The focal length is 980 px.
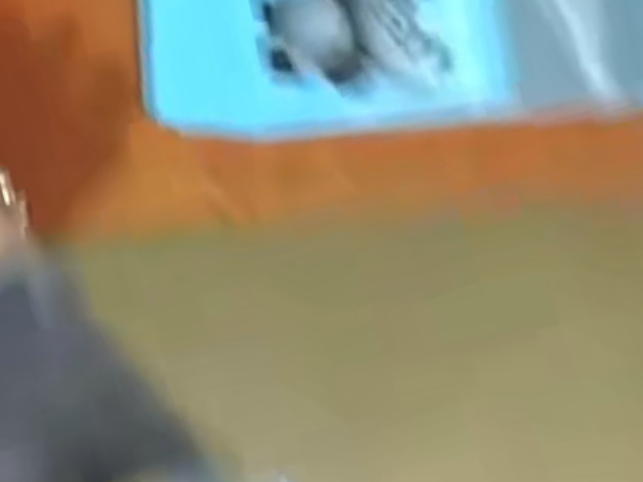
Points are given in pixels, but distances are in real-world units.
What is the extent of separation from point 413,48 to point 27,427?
0.31 metres

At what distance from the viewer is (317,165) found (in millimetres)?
481

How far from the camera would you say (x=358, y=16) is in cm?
49.3

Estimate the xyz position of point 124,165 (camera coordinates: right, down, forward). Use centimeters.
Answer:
(-9.4, -3.6, 46.5)

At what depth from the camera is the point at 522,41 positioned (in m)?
0.54

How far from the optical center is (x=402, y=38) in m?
0.50

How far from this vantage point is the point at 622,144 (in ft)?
1.76

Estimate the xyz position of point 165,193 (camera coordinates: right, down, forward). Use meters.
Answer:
(-0.075, -0.023, 0.468)

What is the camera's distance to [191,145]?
46.5 cm

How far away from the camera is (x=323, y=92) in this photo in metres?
0.48

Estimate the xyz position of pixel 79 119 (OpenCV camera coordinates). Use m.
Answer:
(-0.118, -0.060, 0.468)

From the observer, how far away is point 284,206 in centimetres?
48.3

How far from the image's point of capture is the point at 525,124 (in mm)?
508
